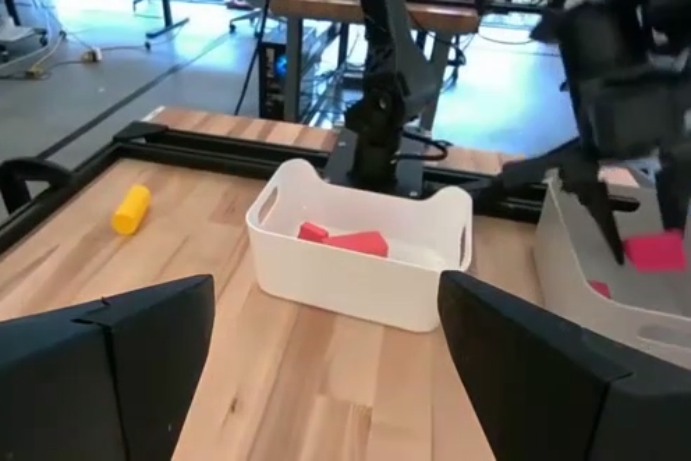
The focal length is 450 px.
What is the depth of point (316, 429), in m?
0.328
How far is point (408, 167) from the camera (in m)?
0.591
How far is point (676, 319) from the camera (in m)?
0.318
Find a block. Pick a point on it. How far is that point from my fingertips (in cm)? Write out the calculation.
Where the fingertips would meet: at (326, 293), depth: about 11.0 cm
Block: at (656, 254), depth: about 34.4 cm
Forward = object depth - fingertip depth = 34.4 - 11.0 = 23.4 cm
Right of the fingertips: about 27.7 cm
Down from the fingertips: about 1.2 cm
Distance = sqrt(forward^2 + right^2 + down^2) = sqrt(23.4^2 + 27.7^2 + 1.2^2) = 36.3 cm
